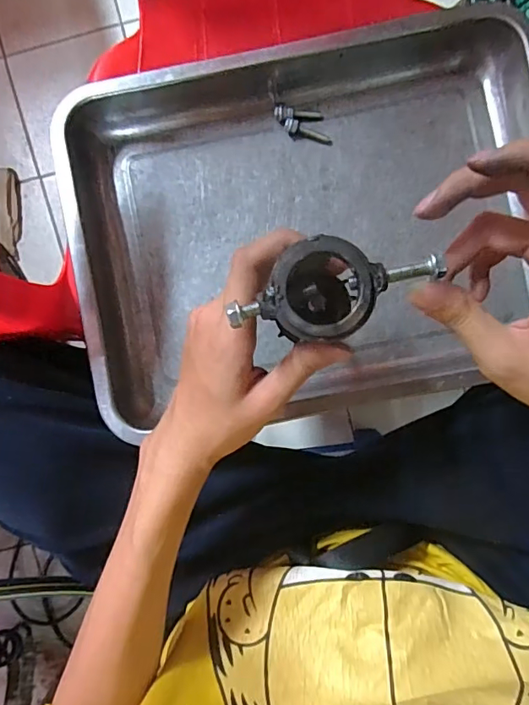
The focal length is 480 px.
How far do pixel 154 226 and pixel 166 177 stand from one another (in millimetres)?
44

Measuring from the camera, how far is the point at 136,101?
16.63 inches

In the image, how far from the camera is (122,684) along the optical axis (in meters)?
0.303

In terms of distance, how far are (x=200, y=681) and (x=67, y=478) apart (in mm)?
185

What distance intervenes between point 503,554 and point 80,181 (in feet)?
1.536

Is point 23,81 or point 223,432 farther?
point 23,81

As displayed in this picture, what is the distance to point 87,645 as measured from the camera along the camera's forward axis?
1.022 feet

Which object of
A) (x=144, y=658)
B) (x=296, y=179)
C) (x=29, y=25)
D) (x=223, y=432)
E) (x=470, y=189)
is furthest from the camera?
(x=29, y=25)

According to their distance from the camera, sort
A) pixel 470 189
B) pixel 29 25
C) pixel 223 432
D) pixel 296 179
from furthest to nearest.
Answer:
pixel 29 25 > pixel 296 179 > pixel 223 432 > pixel 470 189

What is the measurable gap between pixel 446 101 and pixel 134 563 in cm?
44.3

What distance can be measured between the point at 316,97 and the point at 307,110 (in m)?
0.014

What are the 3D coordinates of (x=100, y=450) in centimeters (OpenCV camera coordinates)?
(-14.0, 8.4, 41.4)

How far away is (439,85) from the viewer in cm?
42.6

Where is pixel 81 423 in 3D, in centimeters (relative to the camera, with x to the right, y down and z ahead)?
(-15.3, 6.0, 40.6)

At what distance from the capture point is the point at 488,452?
0.377 m

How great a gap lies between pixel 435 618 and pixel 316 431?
49.1 centimetres

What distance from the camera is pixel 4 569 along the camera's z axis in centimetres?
89.9

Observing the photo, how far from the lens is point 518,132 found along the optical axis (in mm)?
406

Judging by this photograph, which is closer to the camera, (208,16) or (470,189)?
(470,189)

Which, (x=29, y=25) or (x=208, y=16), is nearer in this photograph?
(x=208, y=16)

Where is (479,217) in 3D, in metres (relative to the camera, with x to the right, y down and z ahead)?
(0.108, -0.068, 0.245)

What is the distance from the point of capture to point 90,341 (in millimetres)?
378

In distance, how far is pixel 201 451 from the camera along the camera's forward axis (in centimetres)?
28.9
